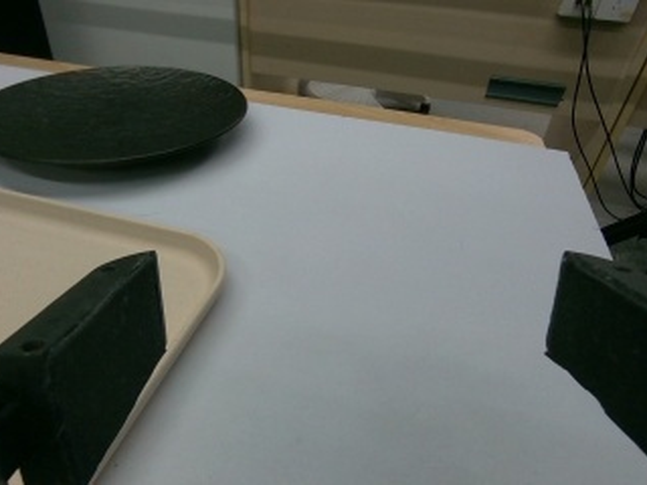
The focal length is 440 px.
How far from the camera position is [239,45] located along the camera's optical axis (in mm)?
1434

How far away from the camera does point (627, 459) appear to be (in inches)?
6.52

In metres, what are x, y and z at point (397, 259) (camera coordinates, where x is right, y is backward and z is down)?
(0.042, -0.253, 0.010)

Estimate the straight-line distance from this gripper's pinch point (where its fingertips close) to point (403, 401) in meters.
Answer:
0.093

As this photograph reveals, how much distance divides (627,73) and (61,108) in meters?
1.396

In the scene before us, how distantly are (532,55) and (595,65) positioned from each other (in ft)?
0.549

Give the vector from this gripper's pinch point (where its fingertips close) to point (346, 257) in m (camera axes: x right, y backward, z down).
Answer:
(0.006, -0.139, 0.002)

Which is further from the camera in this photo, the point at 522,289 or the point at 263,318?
the point at 522,289

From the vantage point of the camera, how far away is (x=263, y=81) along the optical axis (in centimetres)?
152.4

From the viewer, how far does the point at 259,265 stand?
0.243 metres

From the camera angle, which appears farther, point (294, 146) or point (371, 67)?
point (371, 67)

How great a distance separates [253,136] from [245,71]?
4.040 feet

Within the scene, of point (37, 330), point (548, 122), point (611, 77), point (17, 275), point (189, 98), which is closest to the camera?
point (37, 330)

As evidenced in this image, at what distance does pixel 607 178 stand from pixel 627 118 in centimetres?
33.7

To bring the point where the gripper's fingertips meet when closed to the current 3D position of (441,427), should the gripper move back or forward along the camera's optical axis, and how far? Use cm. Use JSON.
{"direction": "forward", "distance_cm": 5.9}

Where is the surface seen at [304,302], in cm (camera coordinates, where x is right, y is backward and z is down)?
(-1.0, -22.2, 3.0)

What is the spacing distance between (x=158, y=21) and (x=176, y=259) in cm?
150.2

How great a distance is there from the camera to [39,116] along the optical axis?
13.66 inches

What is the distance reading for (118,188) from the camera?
0.970 feet

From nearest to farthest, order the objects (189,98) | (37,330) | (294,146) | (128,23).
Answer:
(37,330), (294,146), (189,98), (128,23)

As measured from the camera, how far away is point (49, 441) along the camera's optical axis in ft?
0.201

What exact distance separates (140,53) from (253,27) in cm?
43.9

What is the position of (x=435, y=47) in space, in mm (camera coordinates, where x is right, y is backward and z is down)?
(329, -1291, -573)

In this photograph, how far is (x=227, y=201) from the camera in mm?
292

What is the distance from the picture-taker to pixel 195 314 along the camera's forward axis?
0.195 m

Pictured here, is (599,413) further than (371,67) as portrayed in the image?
No

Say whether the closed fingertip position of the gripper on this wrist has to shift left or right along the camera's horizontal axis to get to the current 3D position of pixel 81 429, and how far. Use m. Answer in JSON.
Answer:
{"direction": "left", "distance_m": 0.044}
